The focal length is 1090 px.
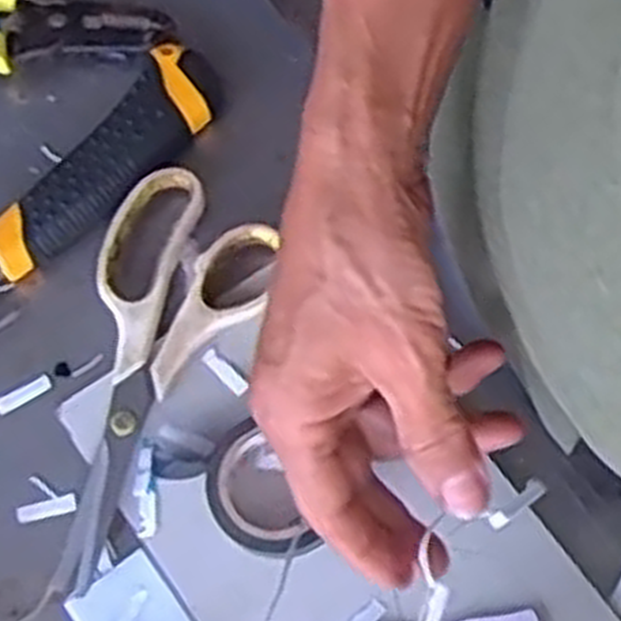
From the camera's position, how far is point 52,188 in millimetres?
506

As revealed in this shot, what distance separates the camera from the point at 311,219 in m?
0.354

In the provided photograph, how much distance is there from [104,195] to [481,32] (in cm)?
20.5

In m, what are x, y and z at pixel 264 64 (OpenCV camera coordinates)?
(-0.022, -0.121, 0.540)

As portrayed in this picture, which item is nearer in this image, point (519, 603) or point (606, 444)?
point (606, 444)

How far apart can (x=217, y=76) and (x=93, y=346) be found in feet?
0.475

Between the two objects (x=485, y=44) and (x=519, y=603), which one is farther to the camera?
(x=519, y=603)

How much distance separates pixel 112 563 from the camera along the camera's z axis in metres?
0.459

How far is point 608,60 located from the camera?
10.75 inches

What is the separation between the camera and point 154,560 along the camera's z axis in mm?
459

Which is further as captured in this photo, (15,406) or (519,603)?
(15,406)

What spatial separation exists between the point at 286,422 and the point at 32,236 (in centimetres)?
19.7

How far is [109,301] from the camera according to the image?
19.20 inches

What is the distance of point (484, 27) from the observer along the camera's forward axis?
1.254ft

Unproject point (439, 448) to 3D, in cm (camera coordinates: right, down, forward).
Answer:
(4.4, 4.7, 36.6)

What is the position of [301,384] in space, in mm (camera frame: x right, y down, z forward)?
(-3, 24, 358)

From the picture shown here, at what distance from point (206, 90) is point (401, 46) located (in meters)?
0.193

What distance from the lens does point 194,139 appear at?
1.725ft

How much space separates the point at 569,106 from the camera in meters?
0.289

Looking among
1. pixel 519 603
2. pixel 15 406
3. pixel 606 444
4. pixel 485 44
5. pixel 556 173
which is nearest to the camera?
pixel 556 173

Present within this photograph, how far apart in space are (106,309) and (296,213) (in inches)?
6.54

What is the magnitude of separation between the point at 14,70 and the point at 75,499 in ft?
0.705

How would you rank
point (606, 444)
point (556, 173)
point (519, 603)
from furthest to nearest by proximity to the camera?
point (519, 603), point (606, 444), point (556, 173)
